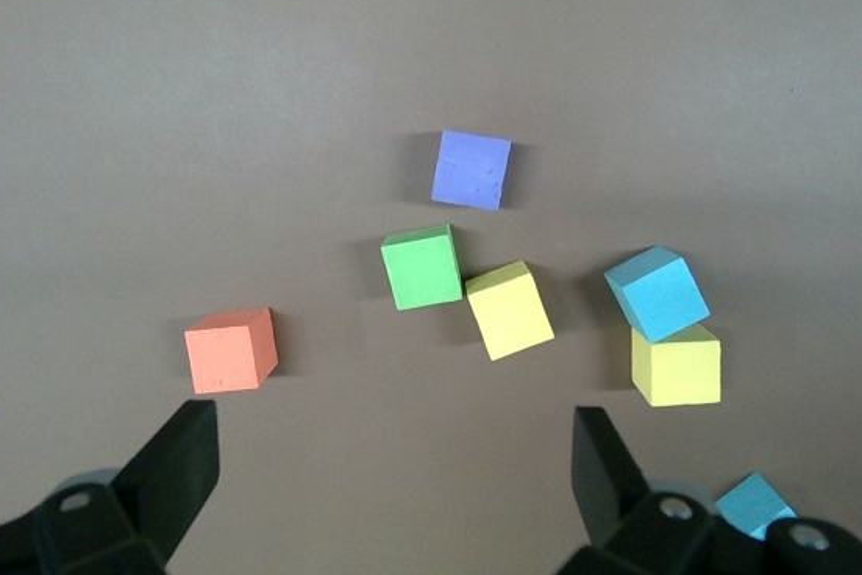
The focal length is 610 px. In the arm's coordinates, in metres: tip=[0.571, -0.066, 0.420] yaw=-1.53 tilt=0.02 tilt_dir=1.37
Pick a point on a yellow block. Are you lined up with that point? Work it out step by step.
Yellow block: at (503, 296)
Going straight down, the gripper lands at: (431, 244)
Error right in the image ≈ 0.062 m
Error up in the image ≈ -0.048 m
Image right, in the arm's axes = (cos(yaw), sin(yaw)) = (cos(-1.53), sin(-1.53)) = (0.041, -0.999)
Image up, in the arm's axes = (-sin(yaw), cos(yaw)) = (0.999, 0.041)
Move = error right × image right + error up × image up = 0.062 × (0.041, -0.999) + (-0.048) × (0.999, 0.041) = (-0.045, -0.064) m
Goal = tip + move = (0.571, -0.066) + (-0.045, -0.064) = (0.526, -0.130) m
Distance to move = √((-0.045)² + (-0.064)²) = 0.078 m
Lined up (within 0.02 m)? 0.078 ≥ 0.02, so no
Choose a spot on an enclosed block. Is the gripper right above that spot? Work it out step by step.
Enclosed block: at (230, 349)
Going straight down, the gripper lands at: (431, 244)
Error right in the image ≈ -0.182 m
Error up in the image ≈ -0.093 m
Image right, in the arm's axes = (cos(yaw), sin(yaw)) = (cos(-1.53), sin(-1.53)) = (0.041, -0.999)
Image up, in the arm's axes = (-sin(yaw), cos(yaw)) = (0.999, 0.041)
Move = error right × image right + error up × image up = -0.182 × (0.041, -0.999) + (-0.093) × (0.999, 0.041) = (-0.100, 0.178) m
Goal = tip + move = (0.571, -0.066) + (-0.100, 0.178) = (0.471, 0.112) m
Distance to move = √((-0.100)² + 0.178²) = 0.204 m
Lined up (within 0.02 m)? 0.204 ≥ 0.02, so no
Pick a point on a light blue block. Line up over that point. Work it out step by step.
Light blue block: at (656, 291)
Going straight down, the gripper lands at: (431, 244)
Error right in the image ≈ 0.196 m
Error up in the image ≈ -0.045 m
Image right, in the arm's axes = (cos(yaw), sin(yaw)) = (cos(-1.53), sin(-1.53)) = (0.041, -0.999)
Image up, in the arm's axes = (-sin(yaw), cos(yaw)) = (0.999, 0.041)
Move = error right × image right + error up × image up = 0.196 × (0.041, -0.999) + (-0.045) × (0.999, 0.041) = (-0.037, -0.198) m
Goal = tip + move = (0.571, -0.066) + (-0.037, -0.198) = (0.534, -0.264) m
Distance to move = √((-0.037)² + (-0.198)²) = 0.201 m
Lined up before the move (within 0.02 m)? 0.201 ≥ 0.02, so no
